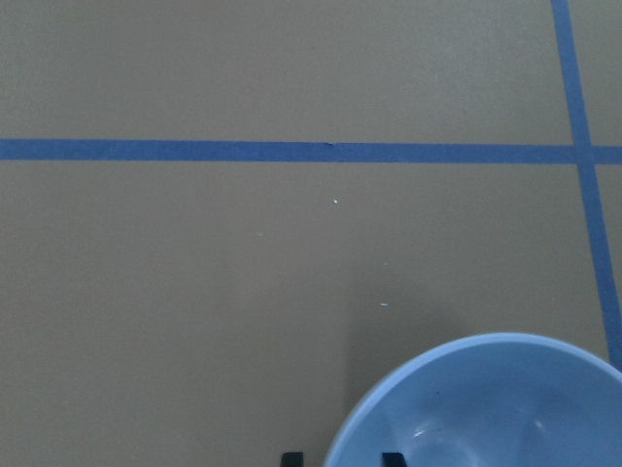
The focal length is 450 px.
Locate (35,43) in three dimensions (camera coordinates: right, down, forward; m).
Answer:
(-0.129, -0.090, 0.209)

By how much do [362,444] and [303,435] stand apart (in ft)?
0.082

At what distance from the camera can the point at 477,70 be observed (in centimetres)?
23.4

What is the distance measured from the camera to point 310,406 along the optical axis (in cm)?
19.3

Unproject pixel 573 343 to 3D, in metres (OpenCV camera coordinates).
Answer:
(0.124, 0.051, 0.212)

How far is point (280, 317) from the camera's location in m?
0.199

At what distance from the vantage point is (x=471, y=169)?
0.223 m

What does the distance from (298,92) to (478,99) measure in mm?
92

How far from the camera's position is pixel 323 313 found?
0.201 metres

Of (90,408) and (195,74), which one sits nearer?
(90,408)

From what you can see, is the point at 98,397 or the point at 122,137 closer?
the point at 98,397

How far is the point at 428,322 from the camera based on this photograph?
206mm

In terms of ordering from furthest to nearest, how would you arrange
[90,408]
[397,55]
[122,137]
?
[397,55], [122,137], [90,408]

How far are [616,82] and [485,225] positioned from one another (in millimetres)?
115

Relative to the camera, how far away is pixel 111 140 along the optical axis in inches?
8.06

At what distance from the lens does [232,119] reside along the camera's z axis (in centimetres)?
21.4

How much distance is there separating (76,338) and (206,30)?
15.4 cm

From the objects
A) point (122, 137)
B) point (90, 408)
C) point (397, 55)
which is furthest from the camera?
point (397, 55)

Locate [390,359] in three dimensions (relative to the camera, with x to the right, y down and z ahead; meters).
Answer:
(0.035, 0.055, 0.201)

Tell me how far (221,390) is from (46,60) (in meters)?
0.170

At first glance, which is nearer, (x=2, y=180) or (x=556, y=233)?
(x=2, y=180)

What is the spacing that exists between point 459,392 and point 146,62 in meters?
0.205

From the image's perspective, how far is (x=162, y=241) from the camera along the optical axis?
199mm
